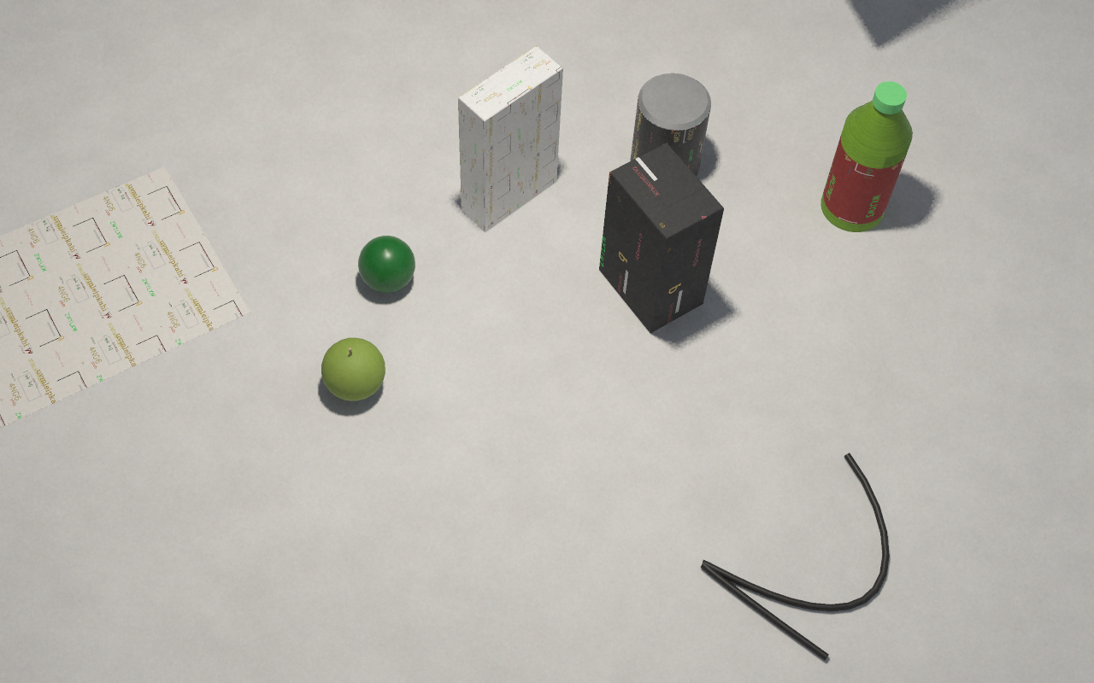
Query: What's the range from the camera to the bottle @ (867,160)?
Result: 1.5 m
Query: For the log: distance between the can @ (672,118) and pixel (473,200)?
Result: 0.2 m
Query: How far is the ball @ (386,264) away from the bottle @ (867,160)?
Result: 0.5 m
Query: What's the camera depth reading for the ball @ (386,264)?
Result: 1.5 m
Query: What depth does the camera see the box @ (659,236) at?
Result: 1.4 m
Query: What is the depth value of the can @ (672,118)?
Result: 1.5 m
